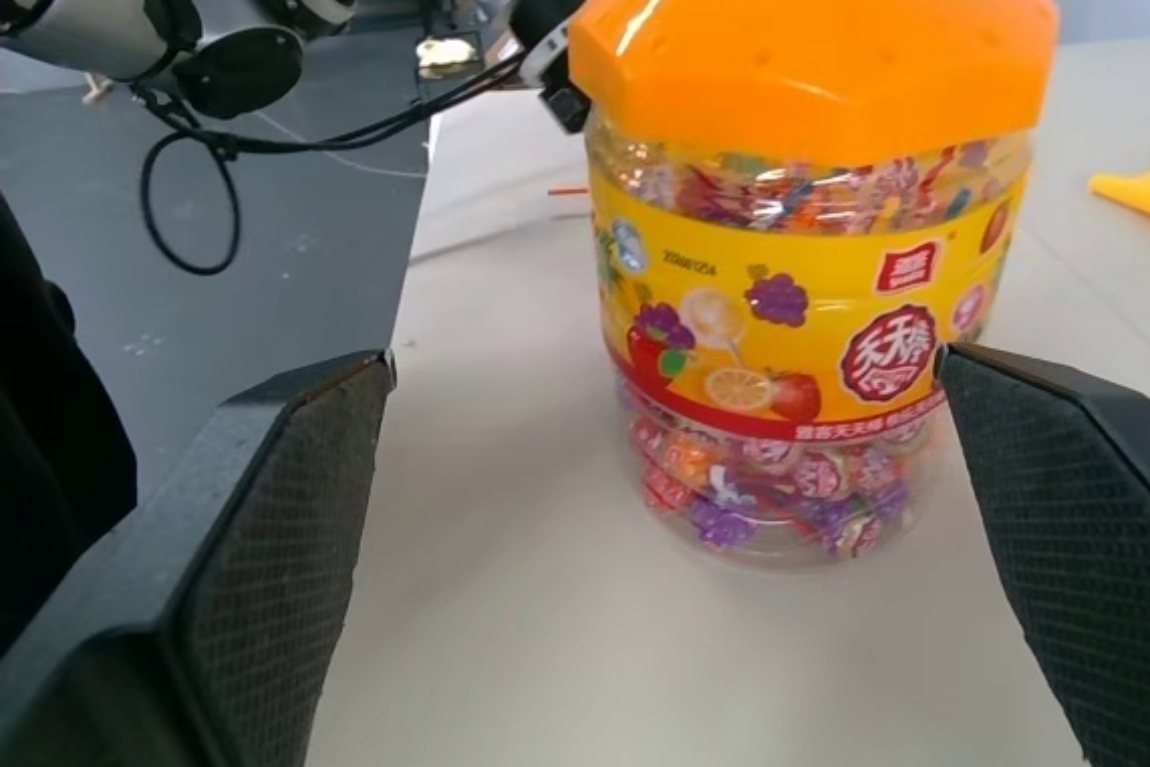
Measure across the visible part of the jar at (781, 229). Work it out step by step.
Real size ~ 13.3 cm
Endpoints: (592, 191), (1000, 275)
Size in the image = sqrt((1000 - 592)**2 + (275 - 191)**2) = 417 px
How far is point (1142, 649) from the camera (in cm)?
6.4
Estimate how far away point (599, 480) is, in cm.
35.3
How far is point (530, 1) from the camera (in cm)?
40.3
